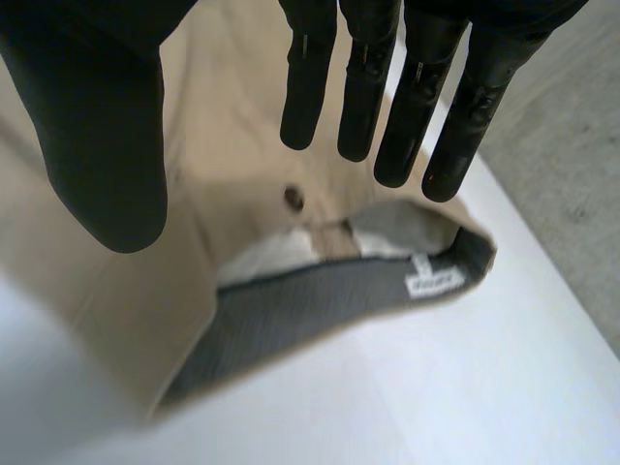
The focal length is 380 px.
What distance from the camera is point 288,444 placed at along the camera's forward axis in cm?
18.1

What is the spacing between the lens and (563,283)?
1.954ft

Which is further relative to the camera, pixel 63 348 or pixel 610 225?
pixel 610 225

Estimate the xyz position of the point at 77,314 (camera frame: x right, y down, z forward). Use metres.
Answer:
(-0.098, 0.036, 0.162)

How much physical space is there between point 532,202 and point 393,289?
19.43 inches

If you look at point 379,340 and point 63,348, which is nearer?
point 63,348

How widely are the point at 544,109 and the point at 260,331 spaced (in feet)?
2.128

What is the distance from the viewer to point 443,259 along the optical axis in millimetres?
342

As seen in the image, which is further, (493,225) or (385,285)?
(493,225)

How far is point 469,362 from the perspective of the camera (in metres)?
0.310

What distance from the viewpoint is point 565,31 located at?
604 mm

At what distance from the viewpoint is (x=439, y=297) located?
322 millimetres

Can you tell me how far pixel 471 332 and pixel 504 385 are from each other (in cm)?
4.9

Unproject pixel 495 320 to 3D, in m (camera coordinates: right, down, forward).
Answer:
(0.189, 0.091, 0.379)

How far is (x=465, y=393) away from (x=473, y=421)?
19 millimetres

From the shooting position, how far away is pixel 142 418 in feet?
0.506

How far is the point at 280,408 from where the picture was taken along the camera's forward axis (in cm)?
19.0

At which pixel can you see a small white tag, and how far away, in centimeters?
(432, 283), 32.0 centimeters
